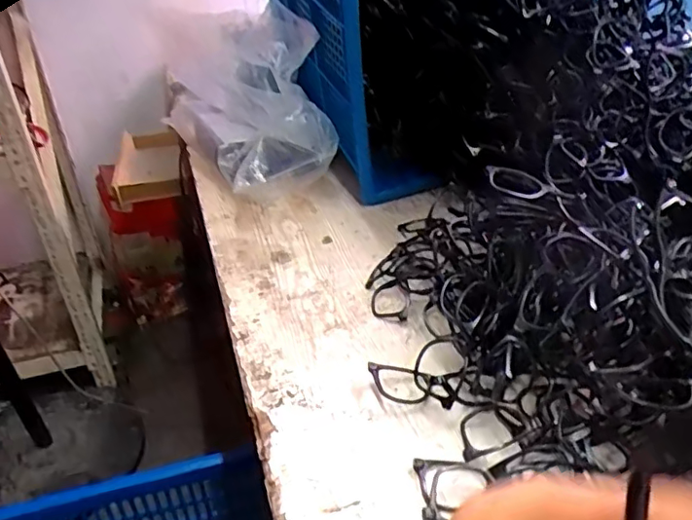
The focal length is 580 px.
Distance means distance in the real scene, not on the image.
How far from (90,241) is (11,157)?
0.799m

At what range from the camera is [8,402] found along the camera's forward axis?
5.338 ft

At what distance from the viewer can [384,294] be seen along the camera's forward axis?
0.799 meters

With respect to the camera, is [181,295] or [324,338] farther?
[181,295]

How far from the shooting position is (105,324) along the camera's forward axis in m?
2.281

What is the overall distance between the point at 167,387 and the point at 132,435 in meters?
0.351

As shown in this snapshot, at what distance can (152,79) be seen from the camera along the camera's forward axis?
4.692 feet

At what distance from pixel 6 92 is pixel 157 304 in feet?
3.014

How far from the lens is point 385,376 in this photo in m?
0.660

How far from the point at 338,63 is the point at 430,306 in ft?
1.501

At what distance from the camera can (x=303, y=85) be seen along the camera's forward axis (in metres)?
1.055

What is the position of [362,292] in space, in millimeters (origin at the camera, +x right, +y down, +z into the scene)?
(23, 46, 813)

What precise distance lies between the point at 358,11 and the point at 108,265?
162.0 centimetres

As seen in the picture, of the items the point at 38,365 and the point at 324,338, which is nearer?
the point at 324,338

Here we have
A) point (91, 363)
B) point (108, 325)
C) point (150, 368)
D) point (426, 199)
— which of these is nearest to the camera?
point (426, 199)

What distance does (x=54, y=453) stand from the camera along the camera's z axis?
154.9cm

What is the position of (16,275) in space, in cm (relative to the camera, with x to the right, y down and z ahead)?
(-111.8, 5.2, 198.9)

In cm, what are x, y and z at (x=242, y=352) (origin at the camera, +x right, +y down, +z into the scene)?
(-12.4, 11.2, 70.2)

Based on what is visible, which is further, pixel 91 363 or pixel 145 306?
pixel 145 306

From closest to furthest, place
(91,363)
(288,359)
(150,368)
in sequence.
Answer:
(288,359) → (91,363) → (150,368)

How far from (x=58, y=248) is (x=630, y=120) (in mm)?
1358

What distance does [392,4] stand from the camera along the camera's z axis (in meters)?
0.810

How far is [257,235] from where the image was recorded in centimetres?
95.4
